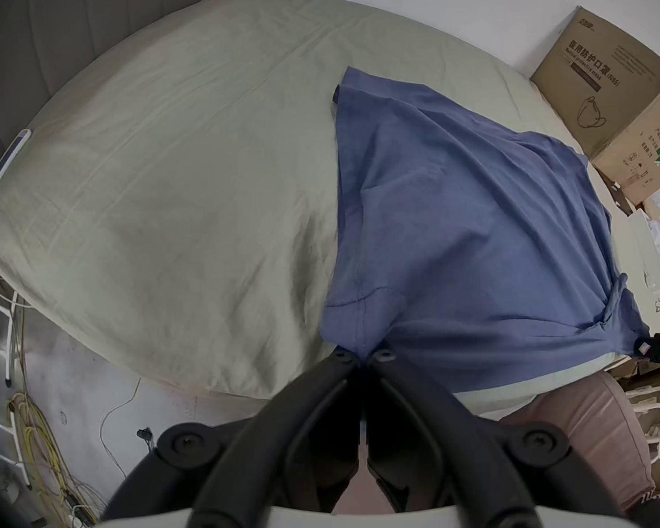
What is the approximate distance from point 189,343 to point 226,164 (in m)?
0.171

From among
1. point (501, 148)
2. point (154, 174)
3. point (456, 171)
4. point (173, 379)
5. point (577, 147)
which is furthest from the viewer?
point (577, 147)

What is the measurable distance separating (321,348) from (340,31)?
0.641 meters

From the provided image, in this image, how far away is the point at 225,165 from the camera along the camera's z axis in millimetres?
231

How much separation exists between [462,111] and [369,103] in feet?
0.580

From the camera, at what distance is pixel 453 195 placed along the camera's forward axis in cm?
22.9

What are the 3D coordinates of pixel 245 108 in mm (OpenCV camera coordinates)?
(-112, -190, 267)

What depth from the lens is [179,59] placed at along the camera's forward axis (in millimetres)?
302

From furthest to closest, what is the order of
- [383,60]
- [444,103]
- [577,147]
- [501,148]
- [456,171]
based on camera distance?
[577,147] → [383,60] → [444,103] → [501,148] → [456,171]

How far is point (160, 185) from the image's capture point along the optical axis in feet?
0.695

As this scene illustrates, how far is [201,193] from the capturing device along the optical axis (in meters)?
0.217

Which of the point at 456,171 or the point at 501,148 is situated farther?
the point at 501,148

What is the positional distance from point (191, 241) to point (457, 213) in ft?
0.805

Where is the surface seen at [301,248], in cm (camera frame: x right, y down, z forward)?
(-2.4, -1.3, 21.3)

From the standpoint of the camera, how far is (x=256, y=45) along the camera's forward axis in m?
0.341

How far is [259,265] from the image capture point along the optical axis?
0.661 feet

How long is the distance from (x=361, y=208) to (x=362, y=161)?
6.2 centimetres

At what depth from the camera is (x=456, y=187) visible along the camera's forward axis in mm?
235

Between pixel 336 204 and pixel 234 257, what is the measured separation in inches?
4.11

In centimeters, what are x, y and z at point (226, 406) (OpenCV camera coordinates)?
(-7.9, 10.6, 16.1)

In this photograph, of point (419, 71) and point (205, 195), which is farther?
point (419, 71)

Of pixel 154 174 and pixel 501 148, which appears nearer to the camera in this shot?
pixel 154 174

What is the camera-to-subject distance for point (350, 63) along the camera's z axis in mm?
350
